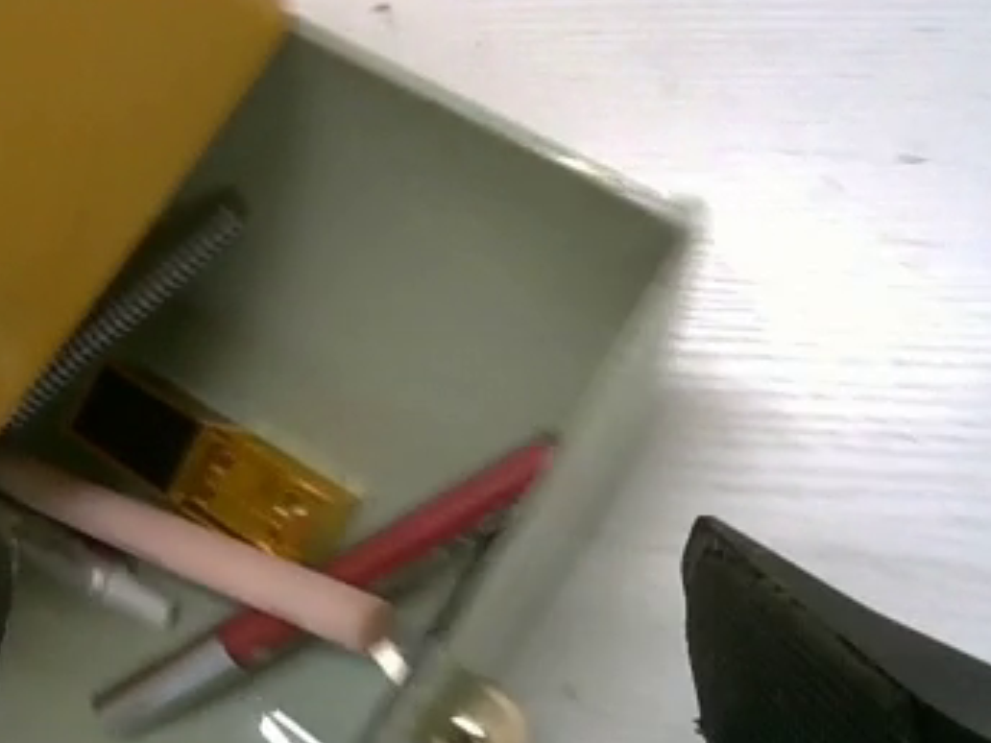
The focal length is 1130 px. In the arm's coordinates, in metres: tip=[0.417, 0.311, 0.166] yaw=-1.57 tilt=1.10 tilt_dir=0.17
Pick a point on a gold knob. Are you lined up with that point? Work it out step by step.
Gold knob: pixel (479, 738)
Spot straight below the gripper: (554, 587)
Offset right in the image: about -0.005 m
Offset up in the image: about -0.033 m
Image right, in the arm's axes = (cos(yaw), sin(yaw)) = (cos(-1.57), sin(-1.57)) = (0.001, -1.000)
Image up, in the arm's axes = (-sin(yaw), cos(yaw)) = (1.000, 0.001)
Move = offset right * image right + offset up * image up = -0.005 * (0.001, -1.000) + (-0.033) * (1.000, 0.001) = (-0.033, 0.005) m
Target = tip + move = (0.417, 0.311) + (-0.033, 0.005) = (0.384, 0.316) m
Length of the move = sqrt((-0.033)^2 + 0.005^2) = 0.033 m
Lined up (within 0.02 m)? 0.033 >= 0.02, so no
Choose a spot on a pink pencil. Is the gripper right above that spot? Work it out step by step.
Pink pencil: pixel (214, 560)
Spot straight below the gripper: (554, 587)
Offset right in the image: about -0.072 m
Offset up in the image: about 0.005 m
Image right, in the arm's axes = (cos(yaw), sin(yaw)) = (cos(-1.57), sin(-1.57)) = (0.001, -1.000)
Image up, in the arm's axes = (-sin(yaw), cos(yaw)) = (1.000, 0.001)
Move = offset right * image right + offset up * image up = -0.072 * (0.001, -1.000) + 0.005 * (1.000, 0.001) = (0.005, 0.072) m
Target = tip + move = (0.417, 0.311) + (0.005, 0.072) = (0.422, 0.383) m
Length of the move = sqrt(0.005^2 + 0.072^2) = 0.072 m
Lined up (within 0.02 m)? 0.072 >= 0.02, so no
